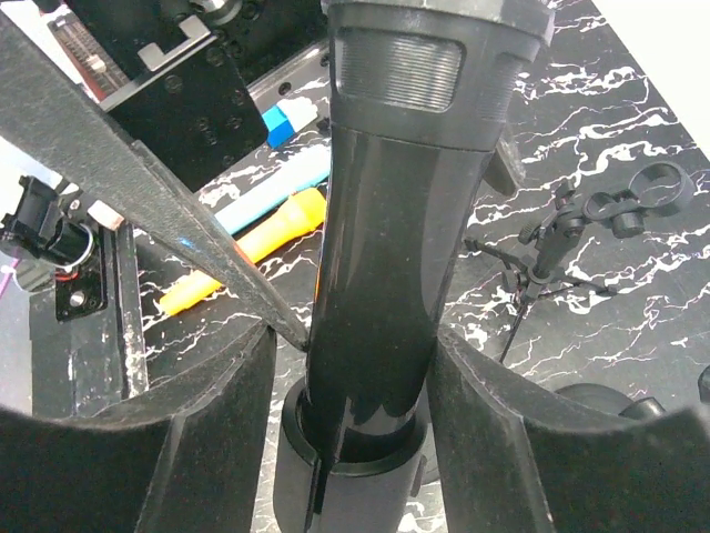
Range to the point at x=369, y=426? 0.123 m.
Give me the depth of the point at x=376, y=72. 0.085 m.
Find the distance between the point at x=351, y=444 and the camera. 0.126 m.
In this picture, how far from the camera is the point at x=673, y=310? 0.444 m.
